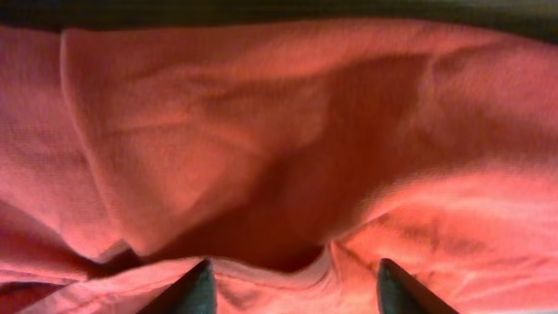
(1) In the direction the gripper is pointing, how far off is the fabric @ (x=302, y=148) (m)?
Solution: 0.03 metres or so.
(2) Shift needed to aim at the fabric @ (x=302, y=148), excluding any forward motion (m)?
Solution: Move 0.00 metres to the right and 0.03 metres up.
